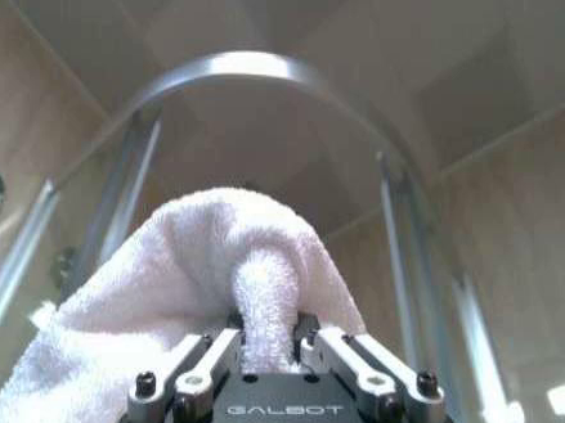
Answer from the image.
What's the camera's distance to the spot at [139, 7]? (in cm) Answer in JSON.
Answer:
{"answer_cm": 127}
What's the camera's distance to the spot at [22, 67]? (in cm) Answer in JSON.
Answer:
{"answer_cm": 125}
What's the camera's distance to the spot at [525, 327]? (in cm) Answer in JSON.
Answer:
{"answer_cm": 112}
